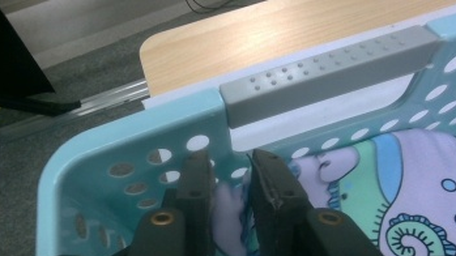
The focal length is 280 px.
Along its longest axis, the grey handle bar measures 0.08 m.
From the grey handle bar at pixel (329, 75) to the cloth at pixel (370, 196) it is 0.05 m.
